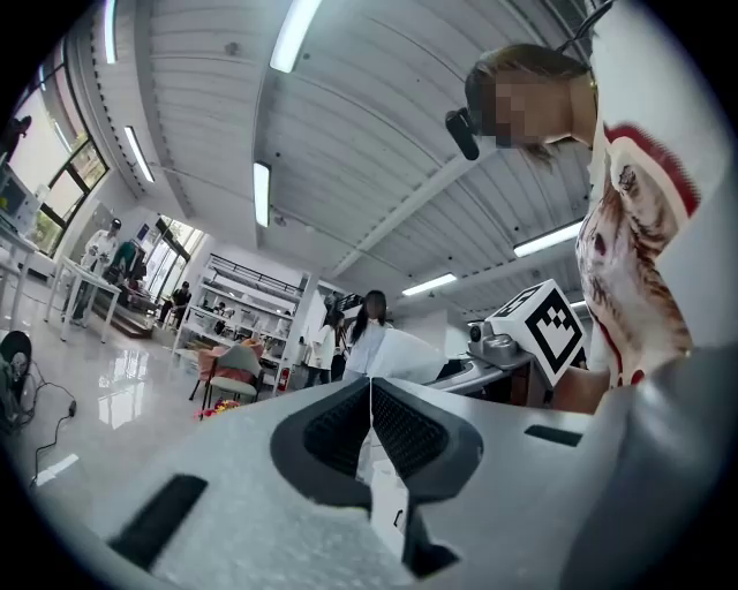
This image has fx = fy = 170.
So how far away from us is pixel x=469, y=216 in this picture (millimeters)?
2014 millimeters.
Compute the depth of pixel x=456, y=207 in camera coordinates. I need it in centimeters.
196.7 centimeters.
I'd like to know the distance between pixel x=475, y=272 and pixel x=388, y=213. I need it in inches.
82.8 inches.
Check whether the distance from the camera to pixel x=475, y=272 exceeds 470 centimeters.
No.
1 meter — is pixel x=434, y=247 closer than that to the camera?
No.
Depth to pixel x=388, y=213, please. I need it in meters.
2.338 meters.
